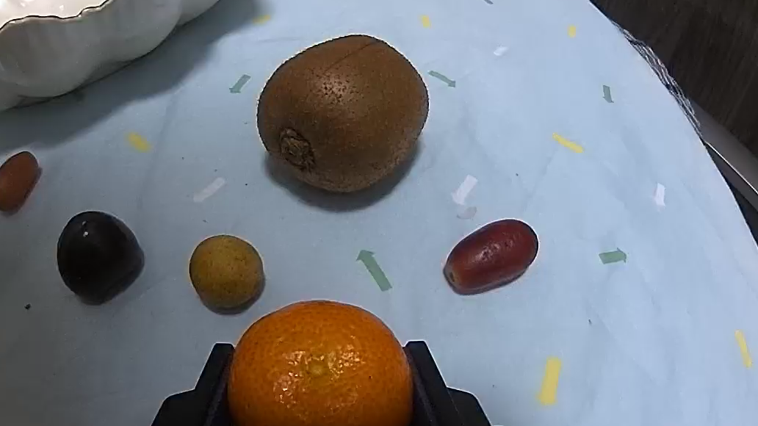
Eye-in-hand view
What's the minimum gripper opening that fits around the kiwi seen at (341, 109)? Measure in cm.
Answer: 5.1
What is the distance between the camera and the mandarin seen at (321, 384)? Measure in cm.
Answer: 9.0
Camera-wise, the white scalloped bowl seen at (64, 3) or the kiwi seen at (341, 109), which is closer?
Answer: kiwi
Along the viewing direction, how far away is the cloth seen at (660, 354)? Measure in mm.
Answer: 116
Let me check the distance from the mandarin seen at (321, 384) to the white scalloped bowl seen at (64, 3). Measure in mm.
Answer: 348
